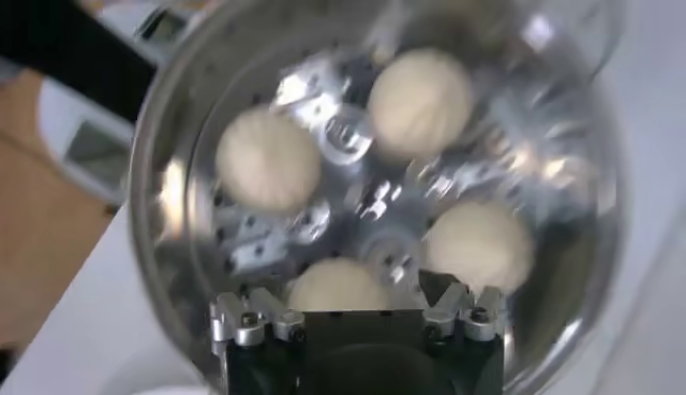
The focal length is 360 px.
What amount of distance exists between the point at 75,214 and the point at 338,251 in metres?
1.299

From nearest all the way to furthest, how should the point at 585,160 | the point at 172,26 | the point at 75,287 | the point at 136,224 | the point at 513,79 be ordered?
the point at 136,224 → the point at 585,160 → the point at 513,79 → the point at 75,287 → the point at 172,26

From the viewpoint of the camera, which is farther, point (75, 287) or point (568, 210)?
point (75, 287)

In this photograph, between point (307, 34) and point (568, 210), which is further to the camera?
point (307, 34)

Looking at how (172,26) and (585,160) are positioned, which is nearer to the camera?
(585,160)

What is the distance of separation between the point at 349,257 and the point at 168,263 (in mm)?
124

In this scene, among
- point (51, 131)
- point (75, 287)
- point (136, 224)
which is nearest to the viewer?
point (136, 224)

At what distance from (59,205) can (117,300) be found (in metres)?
1.067

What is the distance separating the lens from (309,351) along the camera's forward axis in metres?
0.134

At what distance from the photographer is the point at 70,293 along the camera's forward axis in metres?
0.406

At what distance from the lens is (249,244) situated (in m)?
0.275

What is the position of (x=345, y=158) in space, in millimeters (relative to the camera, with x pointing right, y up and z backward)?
(-1, 34, -278)

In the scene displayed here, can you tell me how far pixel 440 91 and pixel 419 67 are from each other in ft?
0.074

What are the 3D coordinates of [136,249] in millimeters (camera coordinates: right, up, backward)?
(-116, -26, -195)

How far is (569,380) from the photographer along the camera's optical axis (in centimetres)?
41.9

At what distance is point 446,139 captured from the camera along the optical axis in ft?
0.796

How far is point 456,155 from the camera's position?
10.77 inches

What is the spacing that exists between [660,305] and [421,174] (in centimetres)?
38.5

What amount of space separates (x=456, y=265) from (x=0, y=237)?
1561mm

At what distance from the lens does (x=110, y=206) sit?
3.373 feet

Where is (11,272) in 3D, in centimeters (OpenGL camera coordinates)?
(-111.5, -23.3, -117.3)

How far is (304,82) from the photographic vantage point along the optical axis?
0.289 m

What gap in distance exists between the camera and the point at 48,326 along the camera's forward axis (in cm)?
39.9
